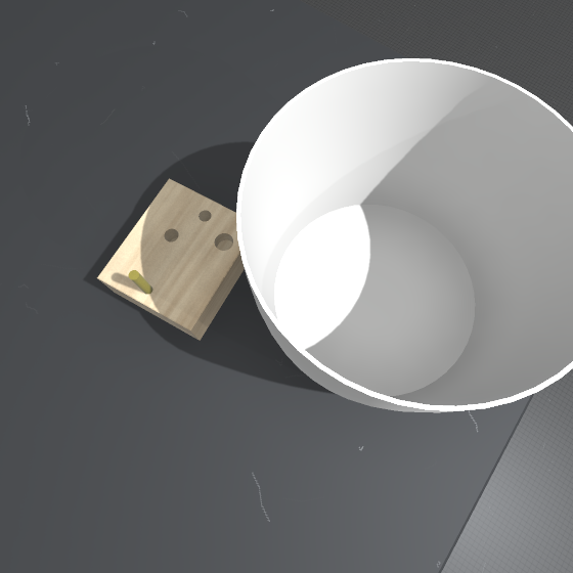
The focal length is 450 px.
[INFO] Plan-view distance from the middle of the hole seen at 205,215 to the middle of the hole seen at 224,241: 2 centimetres
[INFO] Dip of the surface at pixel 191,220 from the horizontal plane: 0 degrees
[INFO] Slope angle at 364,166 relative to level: 83 degrees
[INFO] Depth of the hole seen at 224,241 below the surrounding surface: 1 centimetre
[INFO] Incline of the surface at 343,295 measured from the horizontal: 0 degrees
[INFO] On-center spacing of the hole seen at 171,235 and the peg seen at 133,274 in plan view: 3 centimetres
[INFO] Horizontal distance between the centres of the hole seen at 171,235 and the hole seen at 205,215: 2 centimetres
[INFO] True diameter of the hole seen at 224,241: 1 centimetre
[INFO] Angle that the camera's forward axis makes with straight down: 18 degrees
